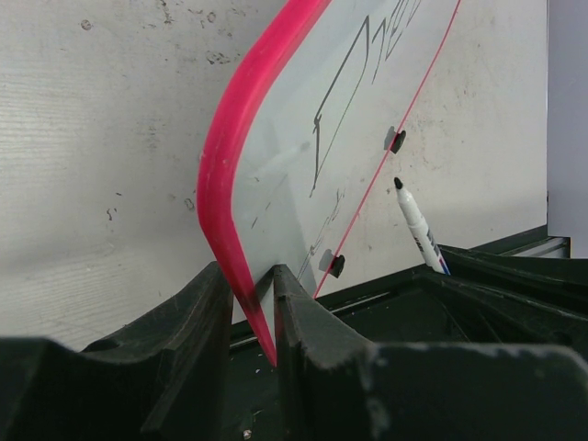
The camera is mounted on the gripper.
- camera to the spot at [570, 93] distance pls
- 756 millimeters
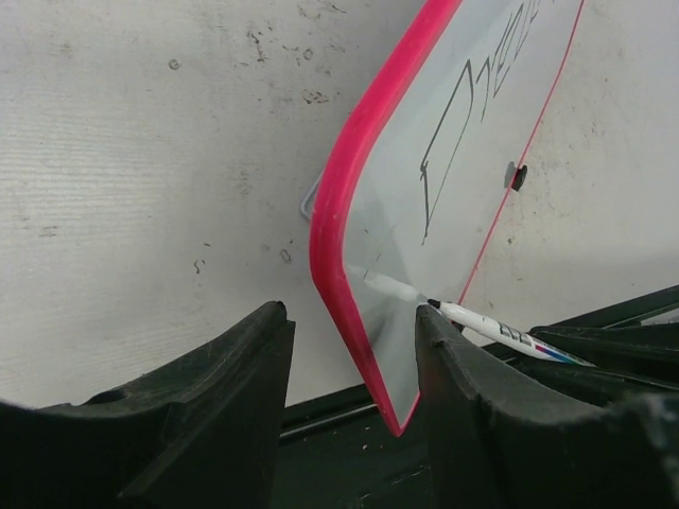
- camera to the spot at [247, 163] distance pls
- 322 millimeters
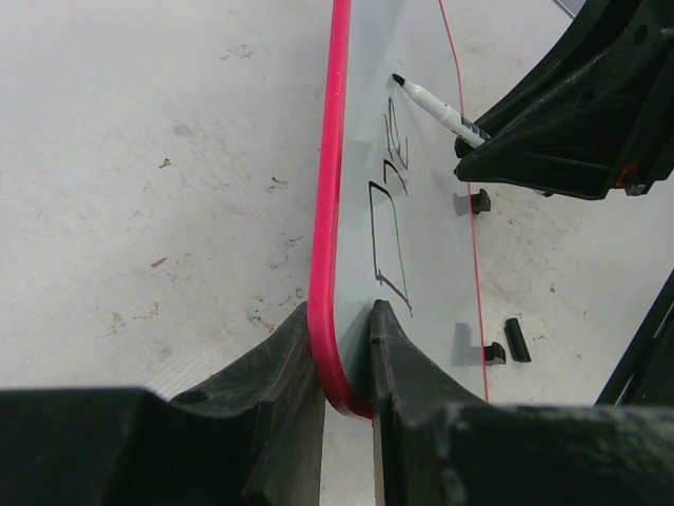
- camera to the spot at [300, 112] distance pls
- 460 millimeters
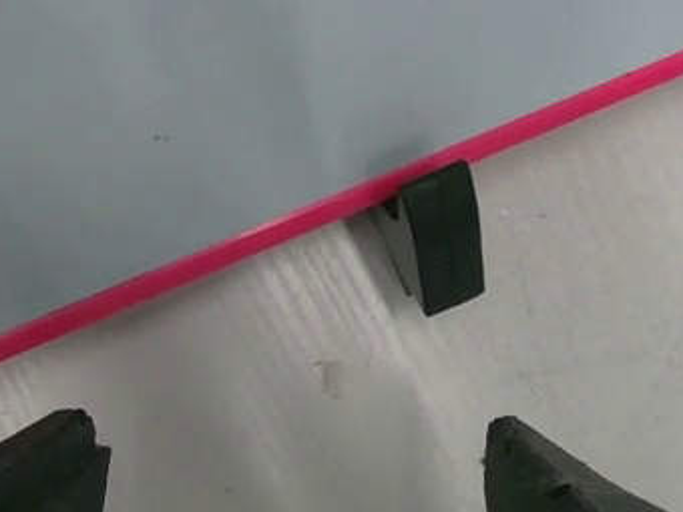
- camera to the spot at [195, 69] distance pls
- 135 millimeters
